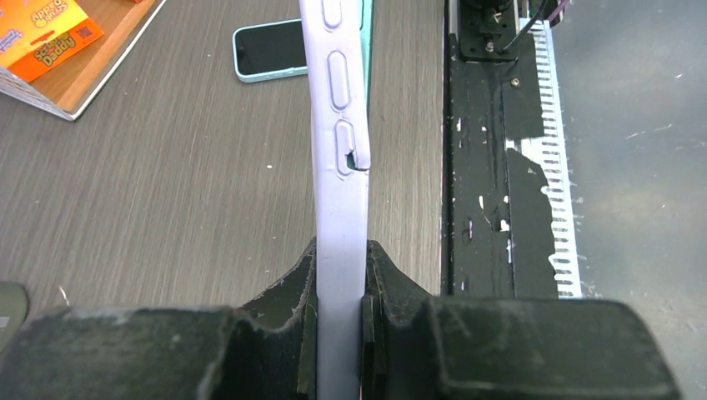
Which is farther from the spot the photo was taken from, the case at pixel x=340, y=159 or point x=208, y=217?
That's point x=208, y=217.
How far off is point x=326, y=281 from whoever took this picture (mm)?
85 mm or so.
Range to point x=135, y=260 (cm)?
Point x=135, y=260 sits about 36.7 cm away.
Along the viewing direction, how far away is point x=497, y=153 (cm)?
About 40.3 cm from the camera.
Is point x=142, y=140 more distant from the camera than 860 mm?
No
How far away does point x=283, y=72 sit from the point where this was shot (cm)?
Looks like 42.6 cm.
